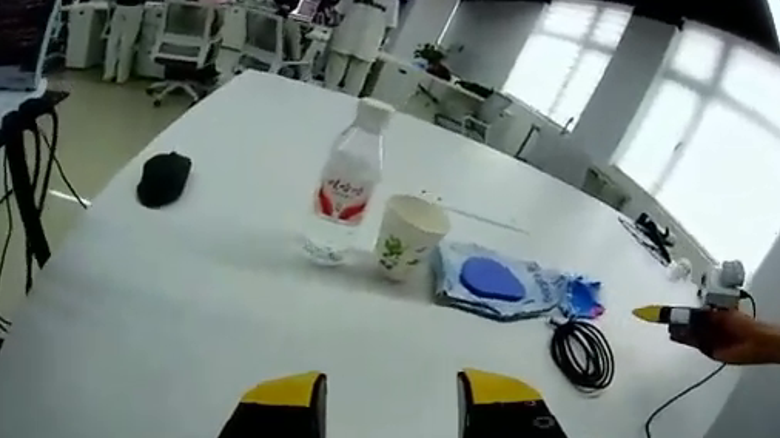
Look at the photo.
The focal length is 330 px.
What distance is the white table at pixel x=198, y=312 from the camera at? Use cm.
About 23.7 cm.
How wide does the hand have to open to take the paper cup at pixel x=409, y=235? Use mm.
About 61 mm.
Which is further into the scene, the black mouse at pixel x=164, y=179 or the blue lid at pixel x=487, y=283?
The blue lid.
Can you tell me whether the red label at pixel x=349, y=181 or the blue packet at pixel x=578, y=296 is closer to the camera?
The red label.
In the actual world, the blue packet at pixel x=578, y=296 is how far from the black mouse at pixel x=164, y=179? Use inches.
About 24.9 in.
